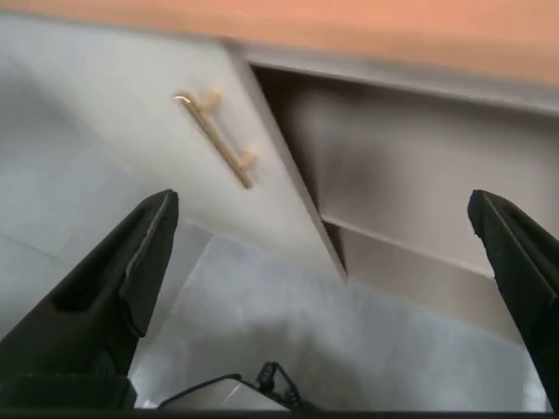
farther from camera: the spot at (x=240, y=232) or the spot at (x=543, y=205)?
the spot at (x=240, y=232)
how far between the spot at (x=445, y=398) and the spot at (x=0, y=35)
around 89.6cm
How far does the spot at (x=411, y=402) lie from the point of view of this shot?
around 76.4cm
